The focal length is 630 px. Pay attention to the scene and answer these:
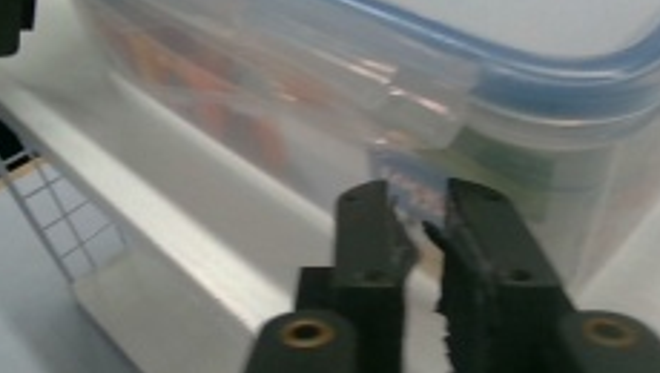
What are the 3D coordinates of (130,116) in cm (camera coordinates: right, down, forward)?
(-6.5, -2.3, 20.9)

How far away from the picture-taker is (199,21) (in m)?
0.153

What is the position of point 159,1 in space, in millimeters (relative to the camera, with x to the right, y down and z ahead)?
(-44, -48, 165)

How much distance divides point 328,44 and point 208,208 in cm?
7.2

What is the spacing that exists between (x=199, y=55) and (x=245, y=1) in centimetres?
4.4

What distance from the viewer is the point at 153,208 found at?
17.4cm

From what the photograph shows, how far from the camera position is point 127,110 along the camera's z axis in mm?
211

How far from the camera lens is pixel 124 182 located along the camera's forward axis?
0.599 feet

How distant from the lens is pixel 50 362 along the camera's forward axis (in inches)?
14.98

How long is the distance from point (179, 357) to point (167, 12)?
0.240m

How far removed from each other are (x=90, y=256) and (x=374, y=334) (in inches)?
15.60

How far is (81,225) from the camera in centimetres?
46.4

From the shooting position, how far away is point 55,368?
0.378 meters

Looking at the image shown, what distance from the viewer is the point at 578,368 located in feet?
0.198

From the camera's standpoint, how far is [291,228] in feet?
0.550

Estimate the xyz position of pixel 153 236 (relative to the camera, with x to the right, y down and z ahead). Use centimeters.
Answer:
(-4.6, 1.3, 16.6)

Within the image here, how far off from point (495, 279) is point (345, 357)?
22mm
